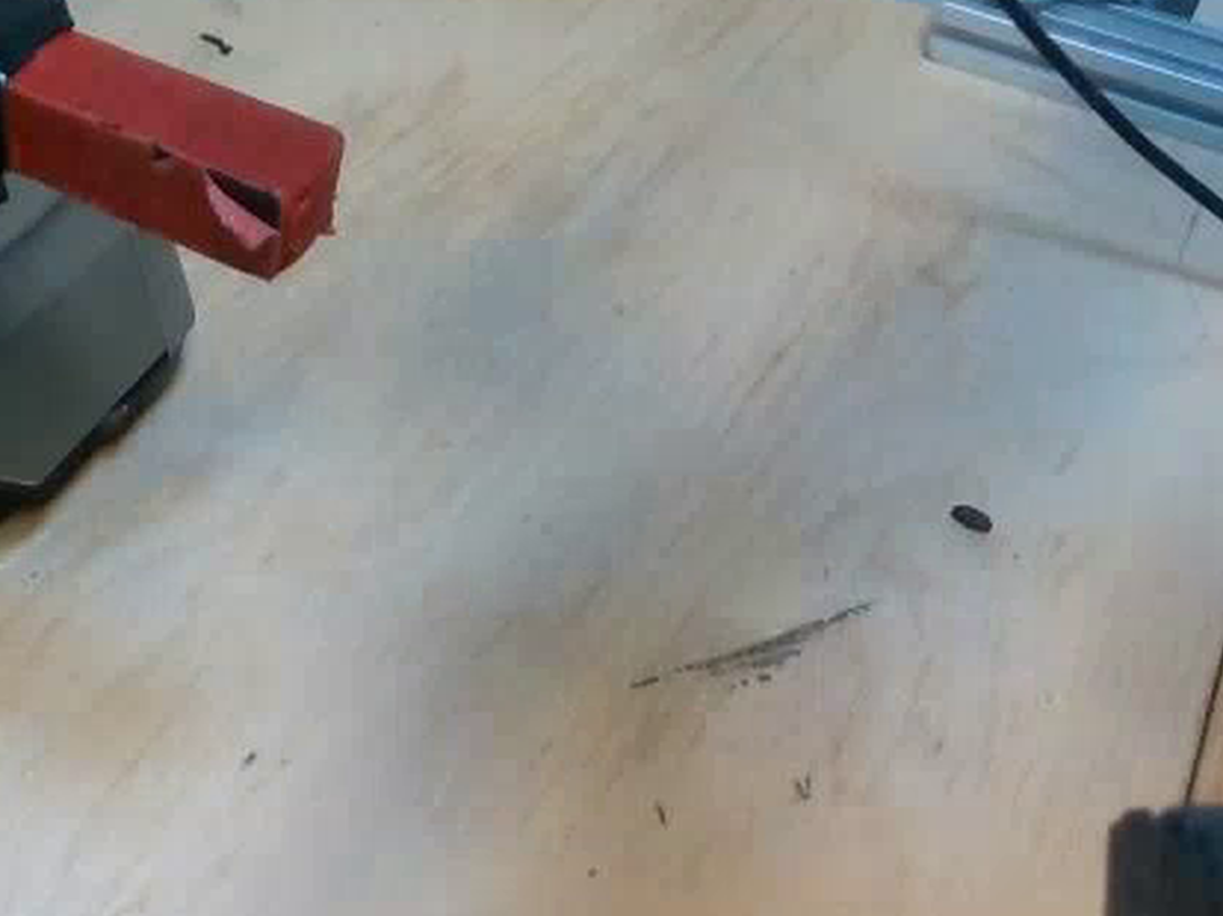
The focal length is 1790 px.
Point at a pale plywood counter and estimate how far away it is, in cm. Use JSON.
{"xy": [615, 406], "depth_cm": 45.8}
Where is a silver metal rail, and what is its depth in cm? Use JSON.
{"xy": [1129, 63], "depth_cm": 55.9}
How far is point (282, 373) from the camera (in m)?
0.45
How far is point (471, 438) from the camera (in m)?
0.44
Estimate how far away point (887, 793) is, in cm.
37.8
